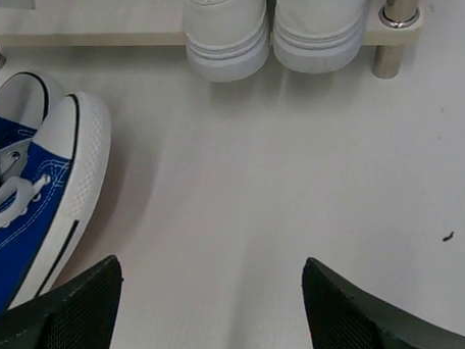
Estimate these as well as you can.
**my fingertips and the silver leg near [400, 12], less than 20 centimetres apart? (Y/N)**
N

